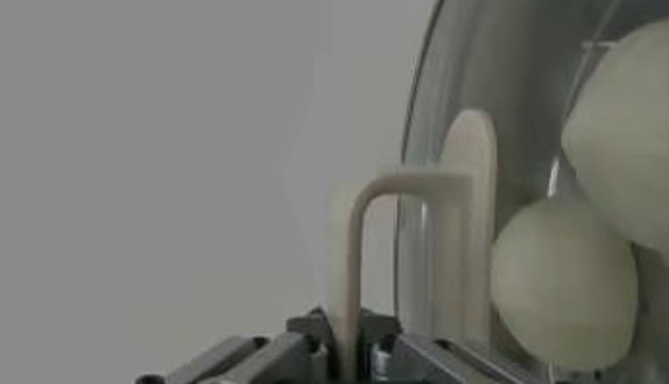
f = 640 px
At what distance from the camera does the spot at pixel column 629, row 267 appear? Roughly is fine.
10 inches.
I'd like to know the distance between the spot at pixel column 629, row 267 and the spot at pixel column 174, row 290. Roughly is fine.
15 inches.
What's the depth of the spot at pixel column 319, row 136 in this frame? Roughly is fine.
20 inches.
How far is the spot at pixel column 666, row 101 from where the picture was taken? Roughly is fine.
7 inches.
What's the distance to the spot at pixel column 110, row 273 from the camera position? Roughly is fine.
20 inches.
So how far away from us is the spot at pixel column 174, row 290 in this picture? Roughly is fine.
20 inches.
